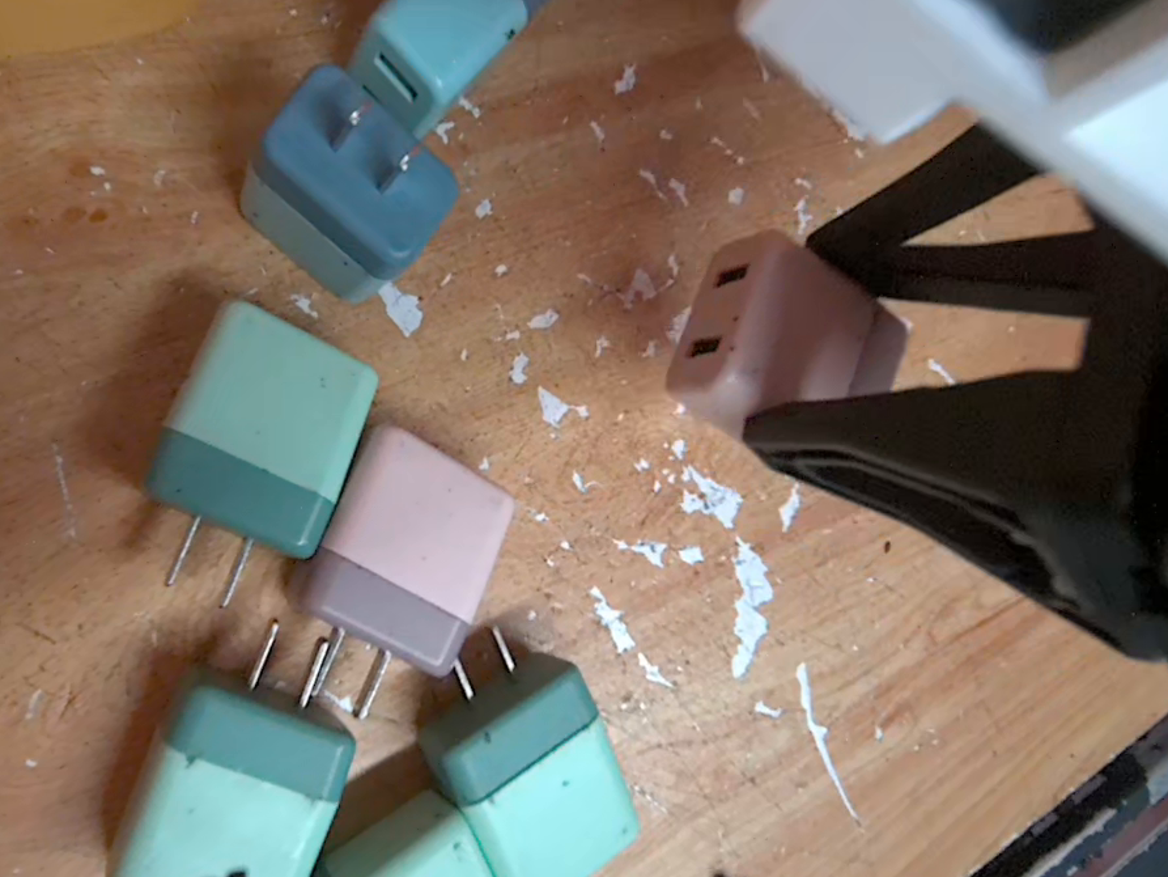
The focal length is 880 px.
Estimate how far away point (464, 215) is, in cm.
24.9
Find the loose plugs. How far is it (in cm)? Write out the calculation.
Position in the image: (262, 426)
Endpoints: (166, 427), (338, 497)
Size in pixels = √((338 − 166)² + (497 − 427)²) = 186 px
Actual size ≈ 4.0 cm
Distance = focal length × actual size / size in pixels = 880 × 4.0 / 186 = 18.9 cm
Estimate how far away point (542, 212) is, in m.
0.26
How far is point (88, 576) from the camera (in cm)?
20.5
